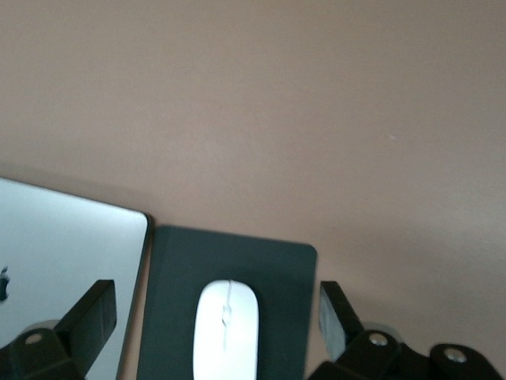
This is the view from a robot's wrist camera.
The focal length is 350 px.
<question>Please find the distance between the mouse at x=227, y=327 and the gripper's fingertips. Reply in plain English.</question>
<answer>17.3 cm in a straight line.</answer>
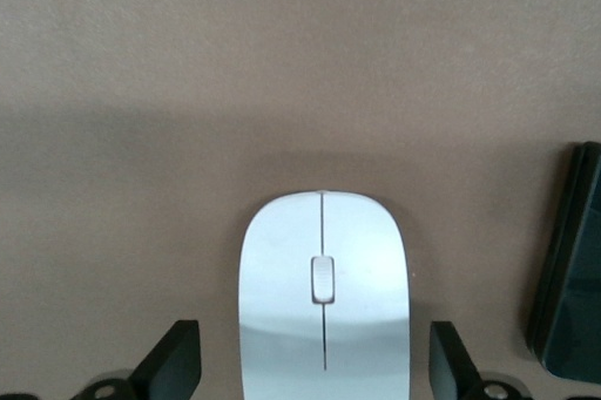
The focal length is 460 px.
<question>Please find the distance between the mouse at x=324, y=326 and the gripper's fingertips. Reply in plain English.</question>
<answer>2.4 cm in a straight line.</answer>
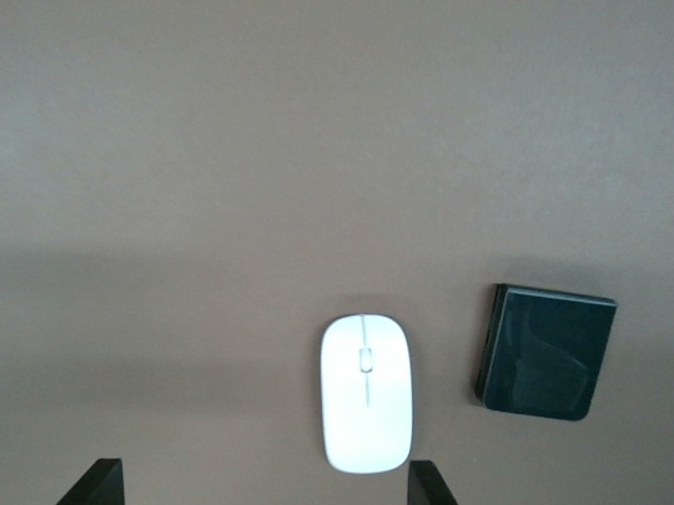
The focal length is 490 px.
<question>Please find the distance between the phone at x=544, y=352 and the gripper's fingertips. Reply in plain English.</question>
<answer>23.3 cm in a straight line.</answer>
